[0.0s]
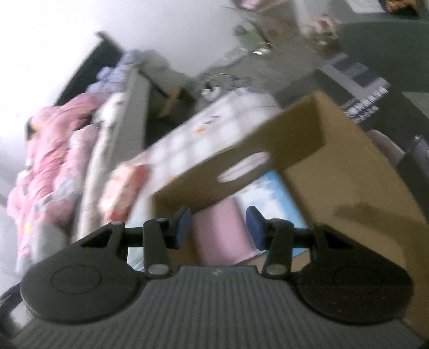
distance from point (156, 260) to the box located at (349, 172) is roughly 256 mm
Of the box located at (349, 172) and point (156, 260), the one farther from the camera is the box located at (349, 172).
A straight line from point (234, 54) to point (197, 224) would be 1606 mm long.
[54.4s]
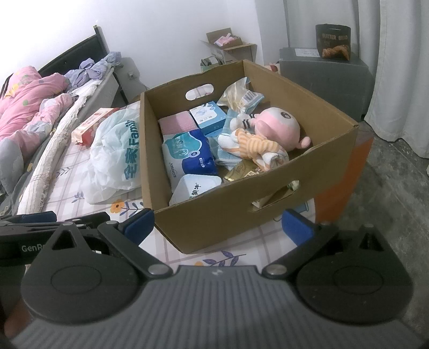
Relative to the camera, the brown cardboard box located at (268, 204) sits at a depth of 249 mm.
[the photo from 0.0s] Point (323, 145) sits 265 mm from the camera.
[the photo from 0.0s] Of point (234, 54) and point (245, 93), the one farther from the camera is point (234, 54).
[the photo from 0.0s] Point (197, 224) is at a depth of 313 mm.
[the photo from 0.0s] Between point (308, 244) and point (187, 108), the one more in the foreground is point (308, 244).
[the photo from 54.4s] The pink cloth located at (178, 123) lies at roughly 465 mm from the camera.
